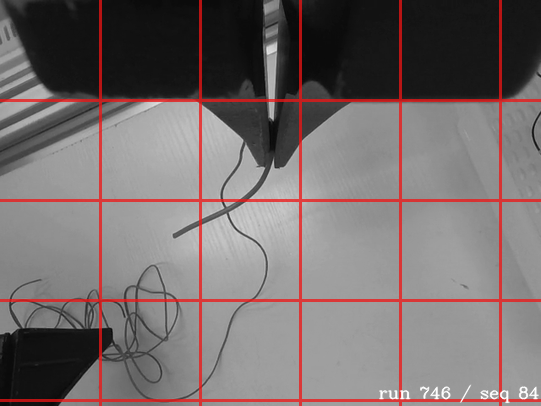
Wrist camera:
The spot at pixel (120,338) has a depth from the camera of 0.353 m.
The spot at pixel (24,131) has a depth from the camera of 0.377 m.
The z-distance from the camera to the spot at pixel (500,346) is 0.292 m.
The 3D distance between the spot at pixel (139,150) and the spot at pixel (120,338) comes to 0.202 m.
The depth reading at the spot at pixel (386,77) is 0.032 m.
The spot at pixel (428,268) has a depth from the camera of 0.303 m.
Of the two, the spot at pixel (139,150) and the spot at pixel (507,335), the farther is the spot at pixel (139,150).
